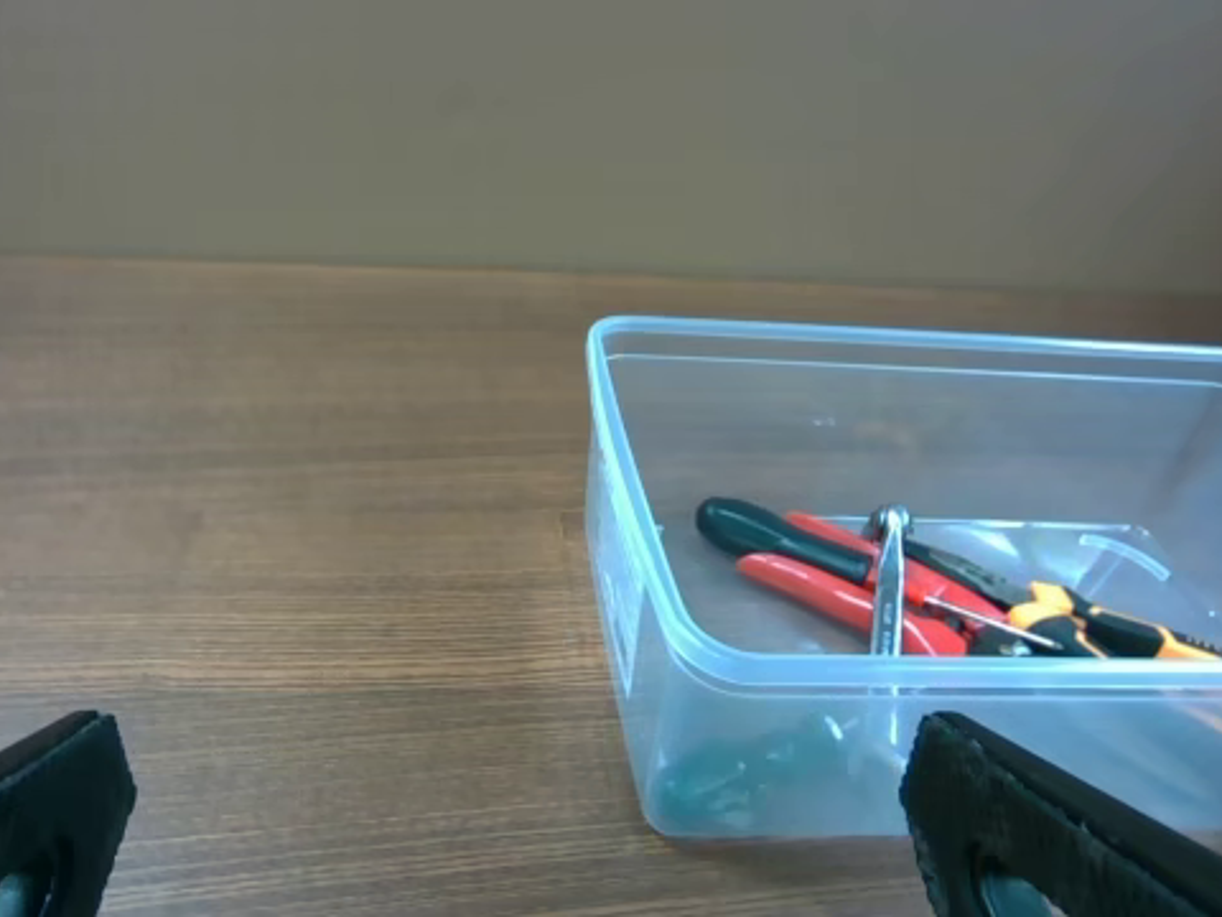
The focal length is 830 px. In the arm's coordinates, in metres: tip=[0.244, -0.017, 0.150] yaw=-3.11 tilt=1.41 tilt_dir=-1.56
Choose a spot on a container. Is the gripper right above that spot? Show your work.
Container: at (1113, 467)
Going straight down, the gripper lands: below the picture
Gap right in the picture ≈ 0.294 m
Gap up in the picture ≈ 0.259 m
Picture right, in the arm's axes = (cos(yaw), sin(yaw)) = (cos(-3.11), sin(-3.11)) = (-1.000, -0.032)
Picture up, in the arm's axes = (-sin(yaw), cos(yaw)) = (0.032, -1.000)
Move = gap right × picture right + gap up × picture up = 0.294 × (-1.000, -0.032) + 0.259 × (0.032, -1.000) = (-0.286, -0.268) m
New position = tip + move = (0.244, -0.017) + (-0.286, -0.268) = (-0.042, -0.285) m
Distance to move = √((-0.286)² + (-0.268)²) = 0.392 m
Lined up (within 0.02 m)? 0.392 ≥ 0.02, so no
